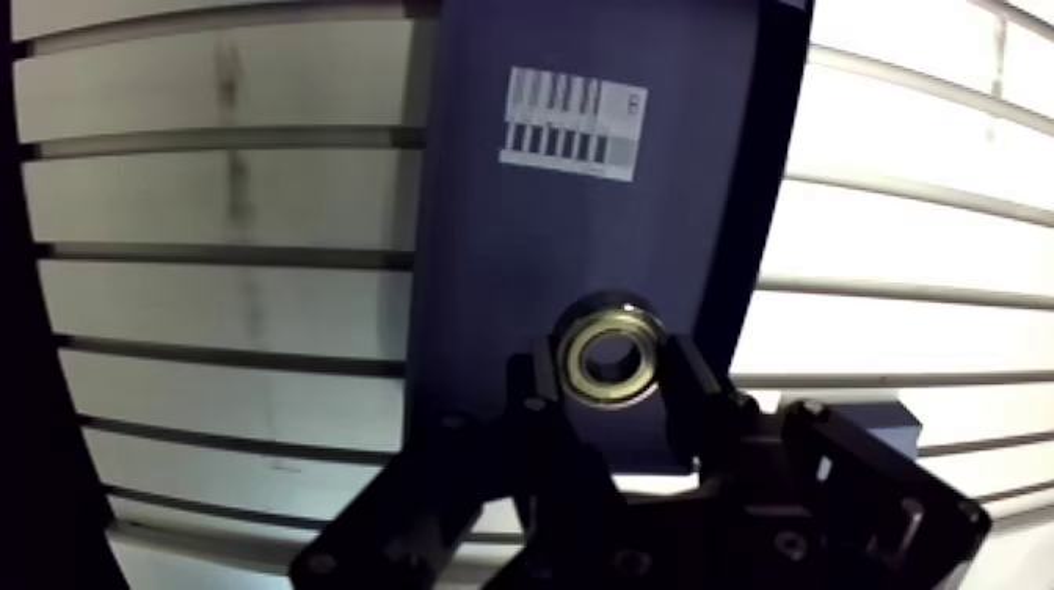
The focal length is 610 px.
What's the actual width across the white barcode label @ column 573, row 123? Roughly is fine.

5 cm

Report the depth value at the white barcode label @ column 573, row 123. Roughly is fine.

21 cm

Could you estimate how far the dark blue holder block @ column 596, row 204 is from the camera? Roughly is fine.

22 cm

